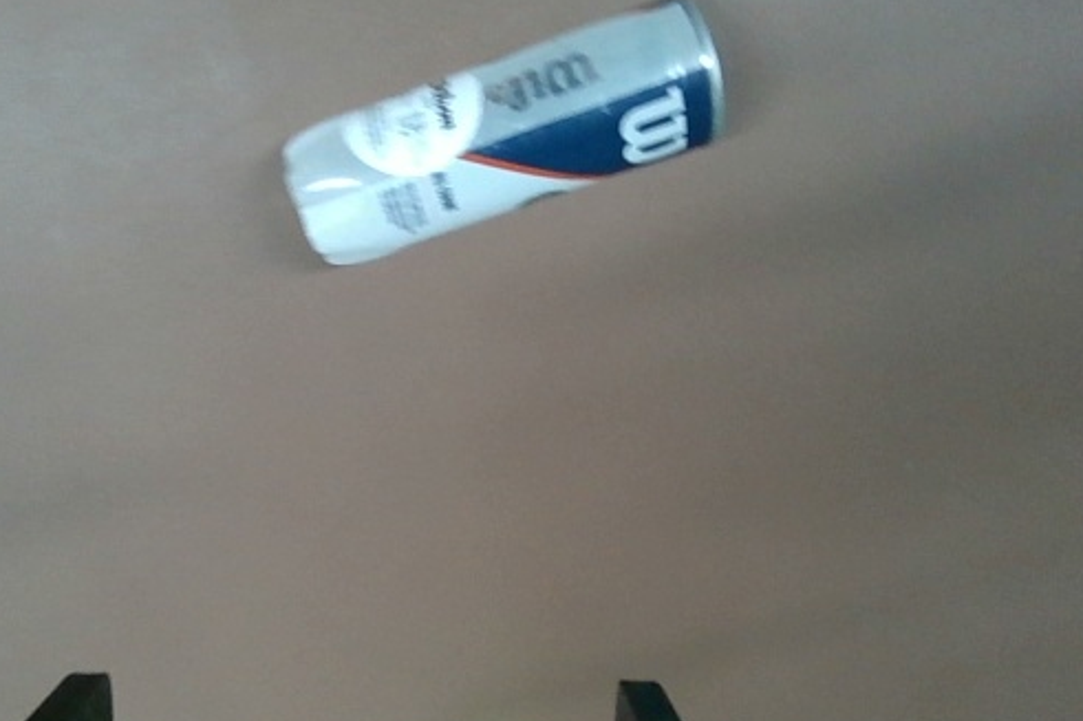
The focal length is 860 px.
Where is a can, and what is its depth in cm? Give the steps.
Location: (592, 104)
Edges: (296, 205), (718, 61)
Apparent size = sqrt((718 - 296)^2 + (205 - 61)^2) = 446 px
Physical size: about 21.1 cm
Distance from the camera = focal length * physical size / apparent size = 860 * 21.1 / 446 = 40.7 cm
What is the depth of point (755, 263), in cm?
50.2
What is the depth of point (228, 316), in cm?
51.8
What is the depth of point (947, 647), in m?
0.595
